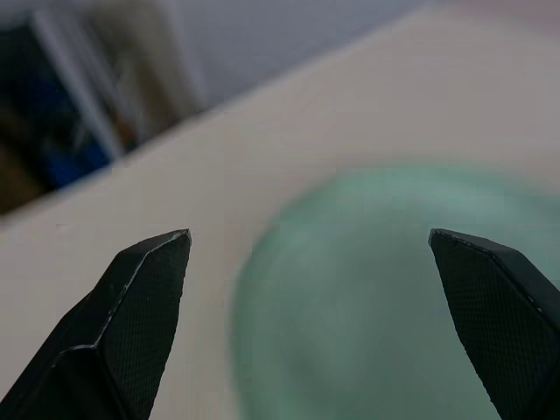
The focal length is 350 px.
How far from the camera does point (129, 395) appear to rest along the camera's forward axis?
0.06 m

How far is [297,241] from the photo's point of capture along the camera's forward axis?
209 mm

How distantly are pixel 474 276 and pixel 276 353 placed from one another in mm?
109

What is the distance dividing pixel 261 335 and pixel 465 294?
110 mm

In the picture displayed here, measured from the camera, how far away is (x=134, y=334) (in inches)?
2.61

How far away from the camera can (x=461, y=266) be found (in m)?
0.09

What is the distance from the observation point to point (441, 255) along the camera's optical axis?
0.10 m

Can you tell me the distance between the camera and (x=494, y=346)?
0.236ft

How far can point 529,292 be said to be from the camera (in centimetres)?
6.5

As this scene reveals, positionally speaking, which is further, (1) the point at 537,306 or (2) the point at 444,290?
(2) the point at 444,290

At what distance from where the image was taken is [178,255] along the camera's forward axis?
0.09 metres

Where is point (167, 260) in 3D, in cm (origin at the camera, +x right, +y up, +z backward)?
(-2.8, -1.2, -8.5)

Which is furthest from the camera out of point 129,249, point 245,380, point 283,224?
point 283,224

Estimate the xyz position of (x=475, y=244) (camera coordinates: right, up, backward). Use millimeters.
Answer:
(47, -8, -82)

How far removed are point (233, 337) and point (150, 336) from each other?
10.4 cm

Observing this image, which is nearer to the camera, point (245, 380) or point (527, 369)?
point (527, 369)

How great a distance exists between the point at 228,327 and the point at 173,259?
0.315 feet

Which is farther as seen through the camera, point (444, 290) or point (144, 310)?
point (444, 290)

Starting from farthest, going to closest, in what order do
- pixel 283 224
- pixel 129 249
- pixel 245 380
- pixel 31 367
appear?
pixel 283 224
pixel 245 380
pixel 129 249
pixel 31 367

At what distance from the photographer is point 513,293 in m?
0.07

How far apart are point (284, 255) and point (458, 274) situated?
0.12 m

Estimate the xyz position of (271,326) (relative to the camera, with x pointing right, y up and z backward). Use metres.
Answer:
(-0.004, -0.058, -0.173)
